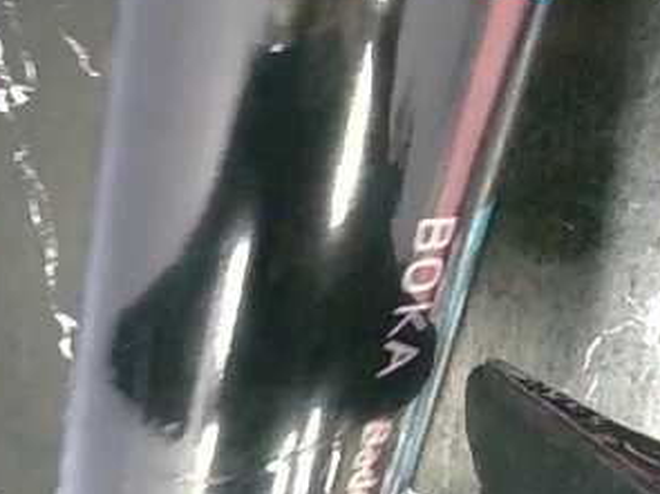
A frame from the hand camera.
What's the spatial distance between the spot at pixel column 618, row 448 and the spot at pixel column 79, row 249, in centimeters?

About 13.8 centimeters.

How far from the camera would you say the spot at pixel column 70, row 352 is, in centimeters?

About 21.3 centimeters.

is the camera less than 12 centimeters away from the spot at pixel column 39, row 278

No.

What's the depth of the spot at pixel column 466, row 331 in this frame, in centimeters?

About 18.8 centimeters.

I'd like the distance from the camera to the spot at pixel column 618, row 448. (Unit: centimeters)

About 10.5 centimeters.

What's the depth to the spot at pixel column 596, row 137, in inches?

About 6.8 inches.

